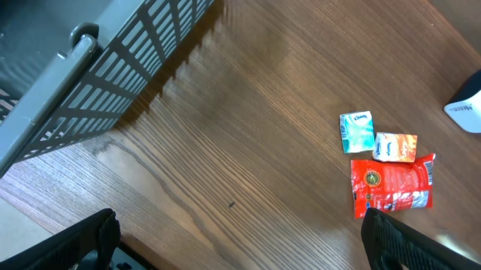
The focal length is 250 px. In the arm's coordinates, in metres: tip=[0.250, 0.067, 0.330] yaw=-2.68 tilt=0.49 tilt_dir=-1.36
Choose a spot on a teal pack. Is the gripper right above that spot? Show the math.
Teal pack: at (356, 121)
Going straight down, the gripper lands at: (215, 157)
Error right in the image ≈ 0.251 m
Error up in the image ≈ 0.066 m
Image right, in the arm's axes = (cos(yaw), sin(yaw)) = (cos(-2.68), sin(-2.68)) = (-0.895, -0.445)
Image up, in the arm's axes = (-sin(yaw), cos(yaw)) = (0.445, -0.895)
Move = error right × image right + error up × image up = 0.251 × (-0.895, -0.445) + 0.066 × (0.445, -0.895) = (-0.195, -0.171) m
New position = tip + move = (0.250, 0.067) + (-0.195, -0.171) = (0.055, -0.104) m
Length of the move = √((-0.195)² + (-0.171)²) = 0.259 m
Lined up (within 0.02 m)? 0.259 ≥ 0.02, so no
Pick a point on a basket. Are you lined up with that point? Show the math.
Basket: at (69, 93)
Going straight down, the gripper lands at: (215, 157)
Error right in the image ≈ -0.120 m
Error up in the image ≈ 0.068 m
Image right, in the arm's axes = (cos(yaw), sin(yaw)) = (cos(-2.68), sin(-2.68)) = (-0.895, -0.445)
Image up, in the arm's axes = (-sin(yaw), cos(yaw)) = (0.445, -0.895)
Move = error right × image right + error up × image up = -0.120 × (-0.895, -0.445) + 0.068 × (0.445, -0.895) = (0.138, -0.007) m
New position = tip + move = (0.250, 0.067) + (0.138, -0.007) = (0.388, 0.060) m
Length of the move = √(0.138² + (-0.007)²) = 0.138 m
Lined up (within 0.02 m)? 0.138 ≥ 0.02, so no
